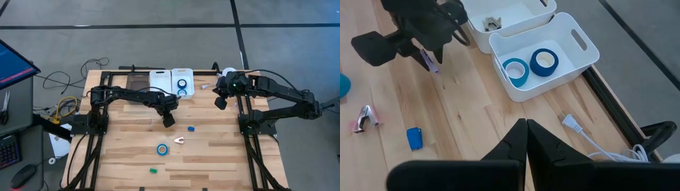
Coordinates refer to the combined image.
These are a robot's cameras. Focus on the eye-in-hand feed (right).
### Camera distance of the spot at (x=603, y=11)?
About 174.6 cm.

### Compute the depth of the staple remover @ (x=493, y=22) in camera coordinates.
About 42.2 cm.

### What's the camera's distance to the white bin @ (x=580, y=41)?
About 39.7 cm.

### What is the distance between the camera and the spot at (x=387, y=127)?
About 33.0 cm.

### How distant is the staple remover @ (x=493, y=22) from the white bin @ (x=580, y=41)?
About 21.2 cm.

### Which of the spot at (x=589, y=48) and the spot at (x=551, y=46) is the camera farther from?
The spot at (x=551, y=46).

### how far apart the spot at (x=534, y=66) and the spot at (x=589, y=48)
About 11.9 cm.

